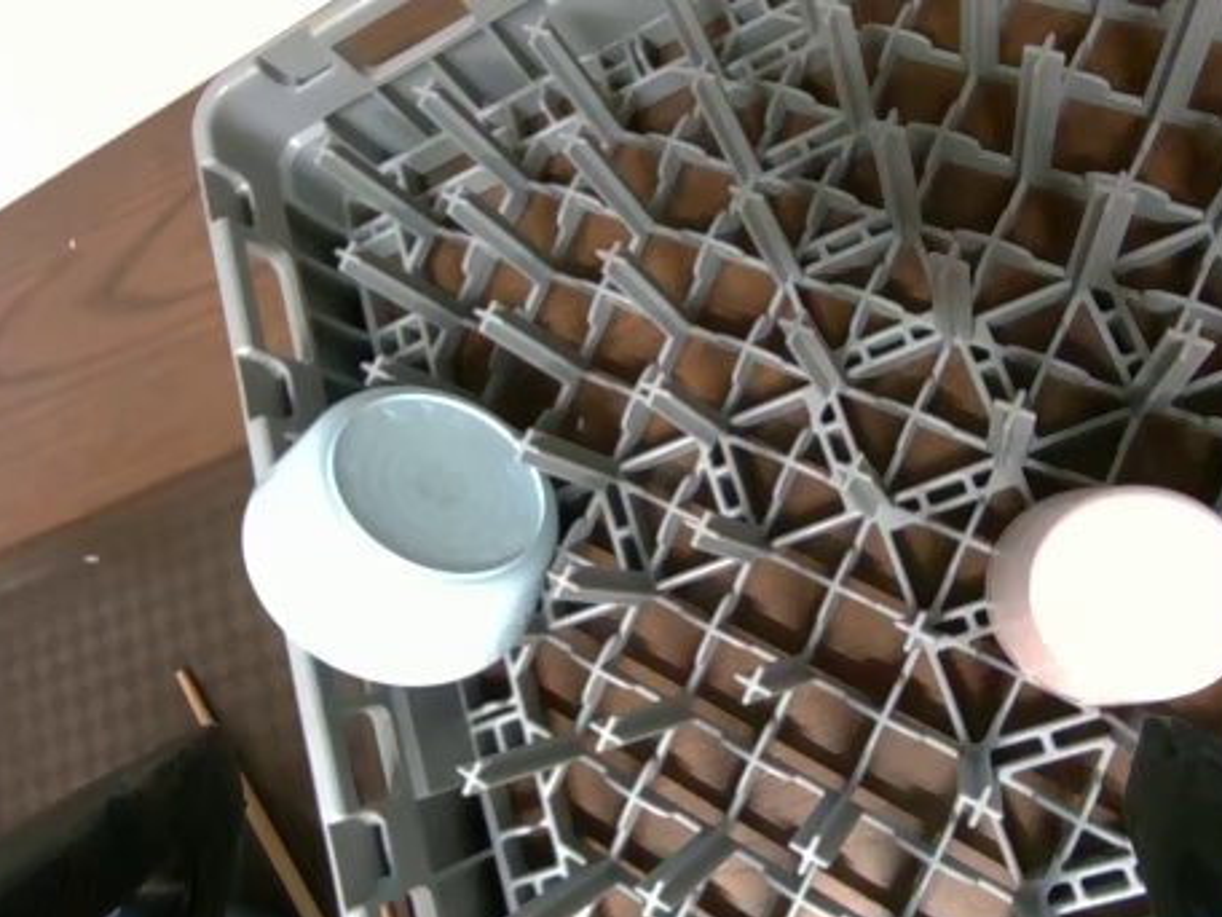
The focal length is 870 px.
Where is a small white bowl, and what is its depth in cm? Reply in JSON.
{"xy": [397, 526], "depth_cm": 29.6}
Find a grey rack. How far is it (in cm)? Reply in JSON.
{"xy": [679, 164], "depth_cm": 40.7}
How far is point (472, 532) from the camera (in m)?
0.314
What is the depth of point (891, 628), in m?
0.348
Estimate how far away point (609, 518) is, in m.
0.385
